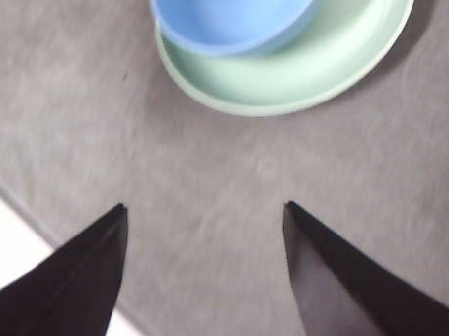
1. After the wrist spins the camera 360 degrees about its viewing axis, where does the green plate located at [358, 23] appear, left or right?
Right
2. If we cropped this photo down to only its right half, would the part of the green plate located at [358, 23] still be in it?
Yes
